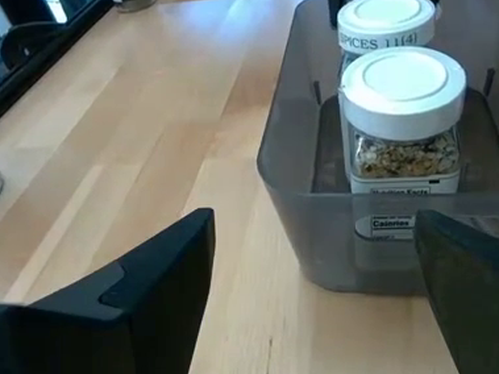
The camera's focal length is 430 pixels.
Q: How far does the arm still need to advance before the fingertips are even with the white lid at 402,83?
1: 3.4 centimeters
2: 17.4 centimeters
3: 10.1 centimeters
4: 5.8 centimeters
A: 4
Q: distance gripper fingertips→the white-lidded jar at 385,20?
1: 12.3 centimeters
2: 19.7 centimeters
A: 1
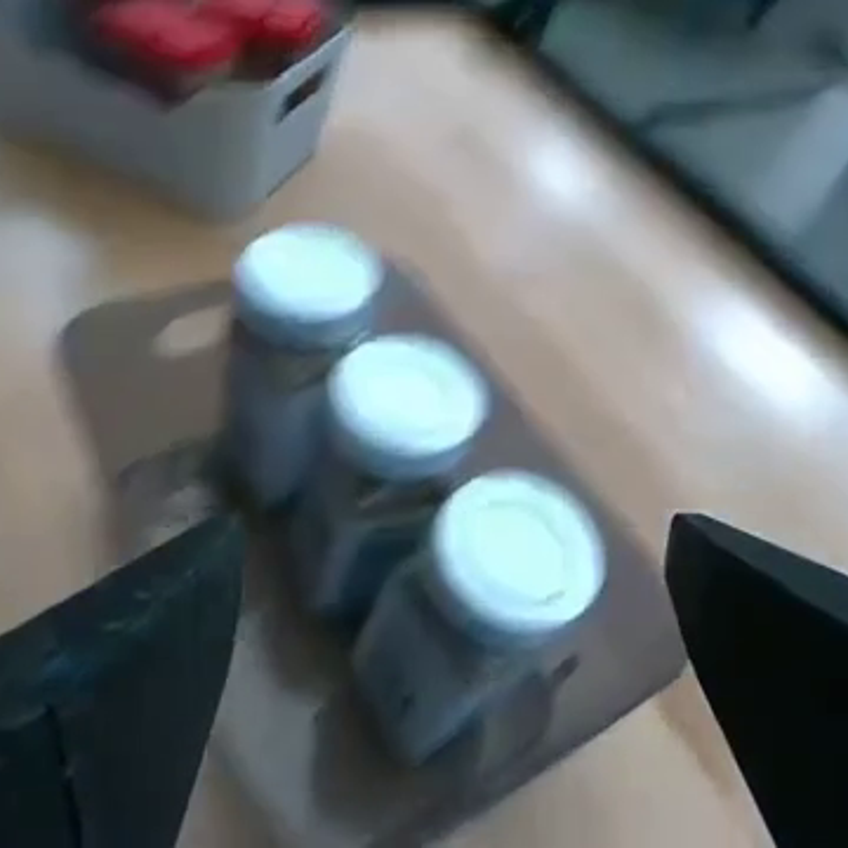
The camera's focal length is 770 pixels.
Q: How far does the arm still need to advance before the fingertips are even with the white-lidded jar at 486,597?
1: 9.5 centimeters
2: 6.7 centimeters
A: 2
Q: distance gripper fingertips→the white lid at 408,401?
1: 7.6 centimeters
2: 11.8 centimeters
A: 2
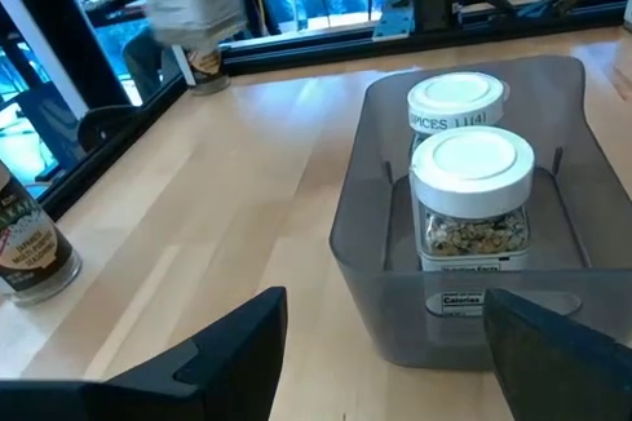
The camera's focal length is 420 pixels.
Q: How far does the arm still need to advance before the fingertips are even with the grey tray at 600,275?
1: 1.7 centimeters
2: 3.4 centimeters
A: 2
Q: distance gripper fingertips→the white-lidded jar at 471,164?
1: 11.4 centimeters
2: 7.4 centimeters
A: 2
